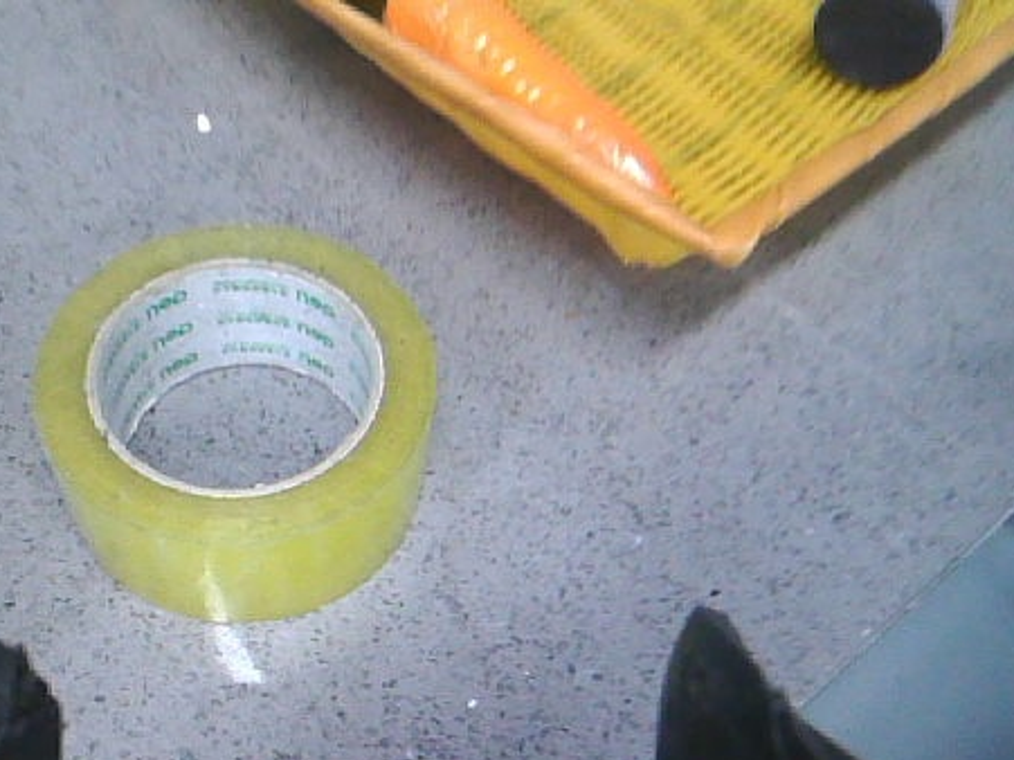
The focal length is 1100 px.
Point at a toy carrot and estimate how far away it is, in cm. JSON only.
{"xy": [495, 39], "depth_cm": 39.5}
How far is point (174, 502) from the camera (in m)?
0.282
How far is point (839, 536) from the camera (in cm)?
33.8
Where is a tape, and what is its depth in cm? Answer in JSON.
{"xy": [189, 304], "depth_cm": 33.4}
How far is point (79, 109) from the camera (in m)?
0.423
